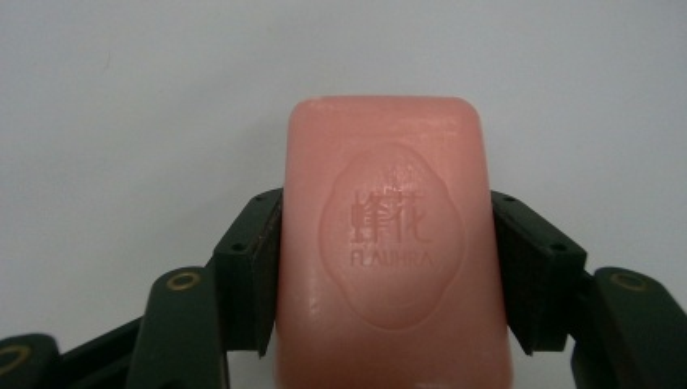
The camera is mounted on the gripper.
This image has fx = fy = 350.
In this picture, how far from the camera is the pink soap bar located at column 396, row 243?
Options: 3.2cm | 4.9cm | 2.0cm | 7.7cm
7.7cm
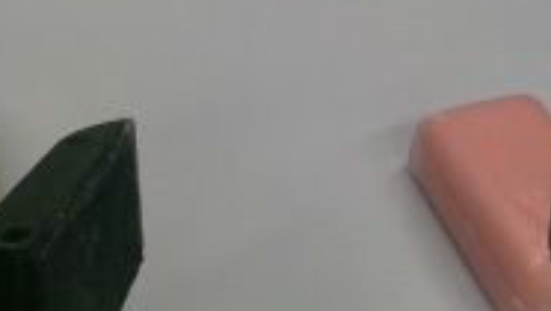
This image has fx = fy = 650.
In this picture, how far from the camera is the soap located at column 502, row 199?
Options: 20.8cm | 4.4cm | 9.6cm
20.8cm
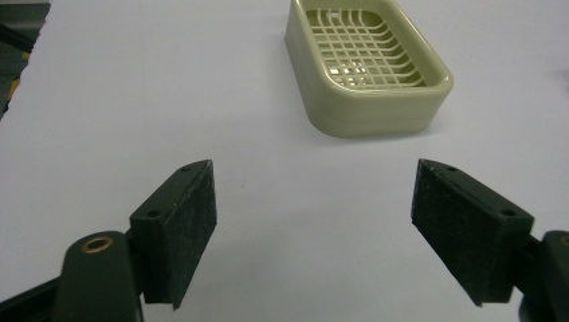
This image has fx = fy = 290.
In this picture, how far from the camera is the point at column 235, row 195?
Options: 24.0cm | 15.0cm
15.0cm
